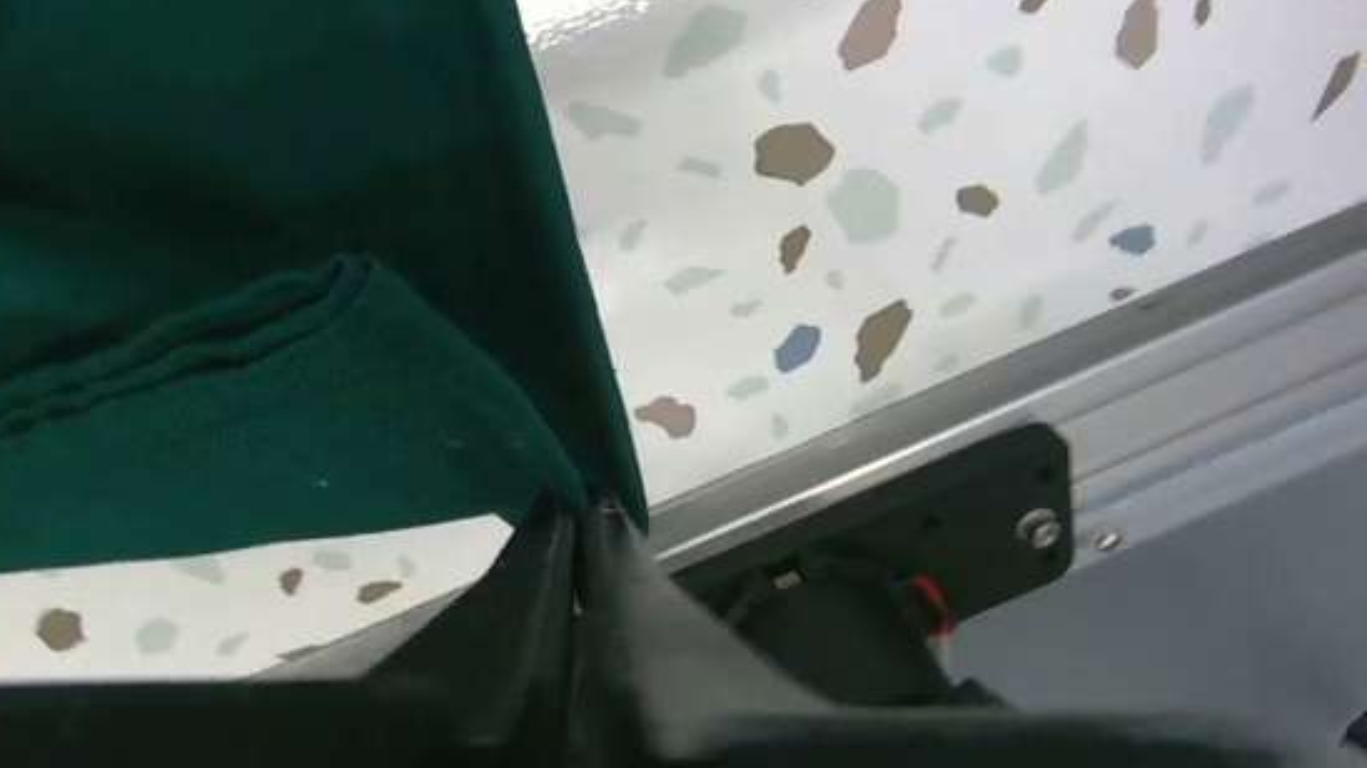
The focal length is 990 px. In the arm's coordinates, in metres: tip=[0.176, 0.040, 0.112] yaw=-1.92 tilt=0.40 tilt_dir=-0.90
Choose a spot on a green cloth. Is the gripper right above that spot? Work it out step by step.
Green cloth: pixel (178, 253)
Where the gripper would land: (493, 270)
Offset right in the picture ≈ -0.070 m
Offset up in the picture ≈ 0.010 m
Picture right, in the arm's axes = (cos(yaw), sin(yaw)) = (cos(-1.92), sin(-1.92)) = (-0.342, -0.940)
Picture up, in the arm's axes = (-sin(yaw), cos(yaw)) = (0.940, -0.342)
Move = offset right × picture right + offset up × picture up = -0.070 × (-0.342, -0.940) + 0.010 × (0.940, -0.342) = (0.033, 0.062) m
Goal = tip + move = (0.176, 0.040) + (0.033, 0.062) = (0.209, 0.102) m
Length of the move = √(0.033² + 0.062²) = 0.070 m
Lined up (within 0.02 m)? 0.070 ≥ 0.02, so no
